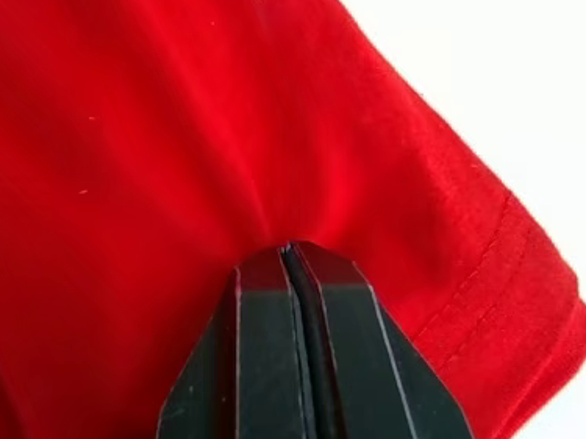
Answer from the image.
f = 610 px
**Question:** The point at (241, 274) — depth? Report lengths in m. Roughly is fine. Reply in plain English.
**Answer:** Maybe 0.08 meters.

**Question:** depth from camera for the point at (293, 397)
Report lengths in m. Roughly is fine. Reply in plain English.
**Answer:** Around 0.06 meters.

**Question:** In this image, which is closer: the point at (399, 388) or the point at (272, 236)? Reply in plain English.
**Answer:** The point at (399, 388).

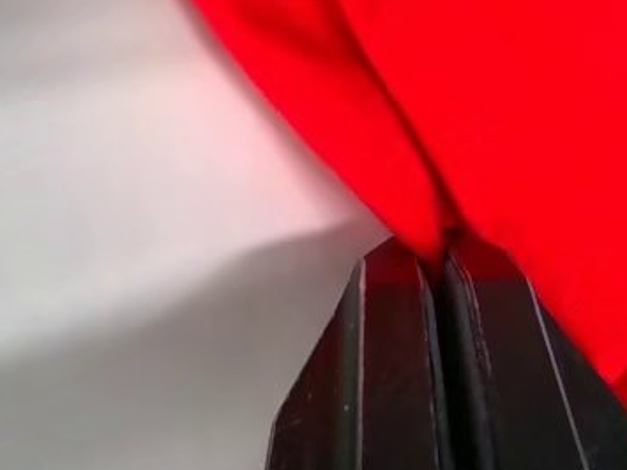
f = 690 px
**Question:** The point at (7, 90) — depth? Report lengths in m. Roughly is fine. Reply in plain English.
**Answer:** Maybe 0.09 meters.

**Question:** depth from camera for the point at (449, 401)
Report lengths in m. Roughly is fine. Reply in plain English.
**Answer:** Around 0.07 meters.

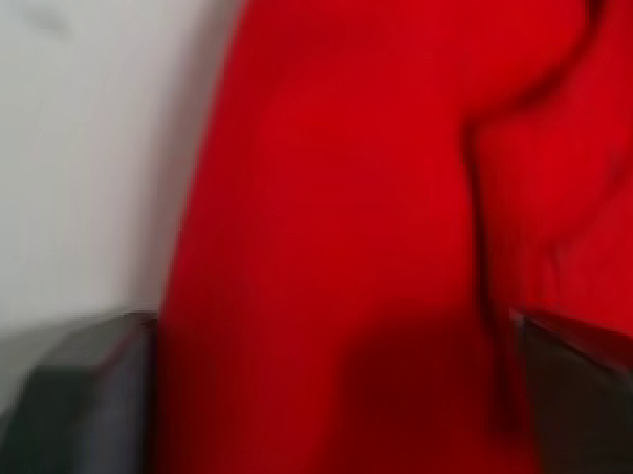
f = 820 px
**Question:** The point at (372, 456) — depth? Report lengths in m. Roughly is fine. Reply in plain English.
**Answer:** Maybe 0.10 meters.

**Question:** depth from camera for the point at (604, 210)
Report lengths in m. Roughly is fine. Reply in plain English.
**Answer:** Around 0.14 meters.

